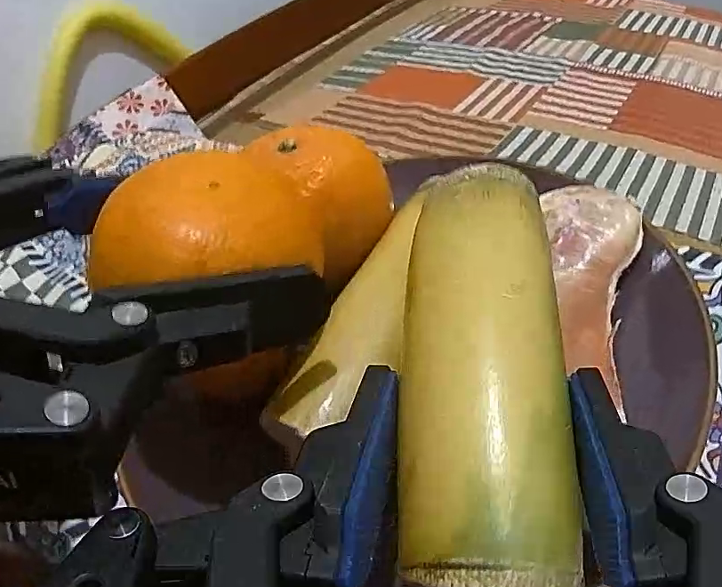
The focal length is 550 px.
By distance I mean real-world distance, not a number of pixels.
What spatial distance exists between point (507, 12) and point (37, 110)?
1.091 m

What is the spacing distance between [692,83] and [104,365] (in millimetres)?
827

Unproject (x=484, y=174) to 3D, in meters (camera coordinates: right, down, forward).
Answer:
(0.031, -0.031, 0.138)

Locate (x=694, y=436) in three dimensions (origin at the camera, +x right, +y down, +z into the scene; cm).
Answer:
(8.1, 3.8, 11.6)

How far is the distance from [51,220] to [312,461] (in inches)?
4.51

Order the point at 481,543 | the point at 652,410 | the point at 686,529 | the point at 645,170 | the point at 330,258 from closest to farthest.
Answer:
1. the point at 686,529
2. the point at 481,543
3. the point at 652,410
4. the point at 330,258
5. the point at 645,170

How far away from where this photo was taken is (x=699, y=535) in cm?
5.9

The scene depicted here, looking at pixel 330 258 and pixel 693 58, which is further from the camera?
pixel 693 58

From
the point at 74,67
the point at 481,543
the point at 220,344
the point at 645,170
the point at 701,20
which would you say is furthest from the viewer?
the point at 74,67

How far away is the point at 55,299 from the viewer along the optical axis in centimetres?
26.6

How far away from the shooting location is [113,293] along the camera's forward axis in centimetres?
9.9

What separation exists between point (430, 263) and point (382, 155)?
1.788 feet

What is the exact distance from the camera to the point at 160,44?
4.256 ft

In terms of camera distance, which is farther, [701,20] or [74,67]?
[74,67]

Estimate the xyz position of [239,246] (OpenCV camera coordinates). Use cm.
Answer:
(-2.8, -1.0, 12.3)

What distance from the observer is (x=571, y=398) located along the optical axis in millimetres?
104

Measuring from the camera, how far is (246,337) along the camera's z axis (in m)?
0.108

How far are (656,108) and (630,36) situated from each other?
28.8cm

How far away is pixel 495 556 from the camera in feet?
0.268

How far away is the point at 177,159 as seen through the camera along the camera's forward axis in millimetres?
136

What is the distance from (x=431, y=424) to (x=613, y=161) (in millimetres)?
549

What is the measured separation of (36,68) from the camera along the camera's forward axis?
1063mm

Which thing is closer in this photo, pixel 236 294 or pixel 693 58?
pixel 236 294
